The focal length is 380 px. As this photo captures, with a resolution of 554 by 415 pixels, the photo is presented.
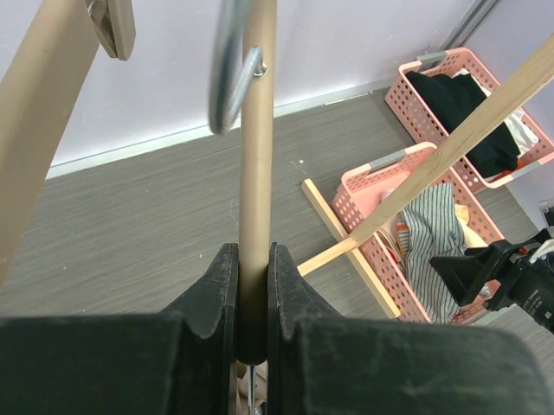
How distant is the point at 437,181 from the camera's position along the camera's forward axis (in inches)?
27.45

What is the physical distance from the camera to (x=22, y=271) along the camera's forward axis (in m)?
0.52

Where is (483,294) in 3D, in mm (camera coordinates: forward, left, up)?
(508, -273, -115)

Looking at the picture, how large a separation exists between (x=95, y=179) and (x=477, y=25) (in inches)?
32.24

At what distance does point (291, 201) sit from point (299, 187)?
3.6cm

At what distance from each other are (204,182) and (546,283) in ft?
1.62

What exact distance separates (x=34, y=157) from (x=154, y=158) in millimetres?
542

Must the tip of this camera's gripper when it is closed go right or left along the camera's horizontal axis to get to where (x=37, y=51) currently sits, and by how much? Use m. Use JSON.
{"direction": "left", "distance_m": 0.071}

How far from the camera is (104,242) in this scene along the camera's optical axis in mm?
567

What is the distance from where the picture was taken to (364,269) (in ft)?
2.05

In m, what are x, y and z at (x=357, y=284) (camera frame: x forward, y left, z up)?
(0.632, -0.133, -0.128)

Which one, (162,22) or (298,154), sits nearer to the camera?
(162,22)

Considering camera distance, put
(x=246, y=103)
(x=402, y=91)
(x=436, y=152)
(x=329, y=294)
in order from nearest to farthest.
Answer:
(x=246, y=103)
(x=436, y=152)
(x=329, y=294)
(x=402, y=91)

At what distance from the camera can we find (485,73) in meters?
0.81

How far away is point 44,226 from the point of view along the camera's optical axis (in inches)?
21.93

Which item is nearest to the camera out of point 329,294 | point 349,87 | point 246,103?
point 246,103

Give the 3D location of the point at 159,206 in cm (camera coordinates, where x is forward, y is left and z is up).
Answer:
(61.3, 19.5, 0.2)

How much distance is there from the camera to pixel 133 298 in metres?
0.54

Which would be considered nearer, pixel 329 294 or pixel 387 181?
pixel 329 294

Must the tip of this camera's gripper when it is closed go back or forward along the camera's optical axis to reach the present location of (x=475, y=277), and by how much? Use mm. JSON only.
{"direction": "forward", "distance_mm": 321}

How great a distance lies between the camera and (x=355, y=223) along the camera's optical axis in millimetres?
626

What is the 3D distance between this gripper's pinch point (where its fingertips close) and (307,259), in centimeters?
49.1

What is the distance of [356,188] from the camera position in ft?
2.24

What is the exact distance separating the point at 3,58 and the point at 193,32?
0.779 feet

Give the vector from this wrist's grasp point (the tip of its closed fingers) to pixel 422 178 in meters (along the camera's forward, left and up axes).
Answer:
(0.283, -0.176, 0.051)

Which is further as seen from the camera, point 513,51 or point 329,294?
point 513,51

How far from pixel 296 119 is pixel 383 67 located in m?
0.24
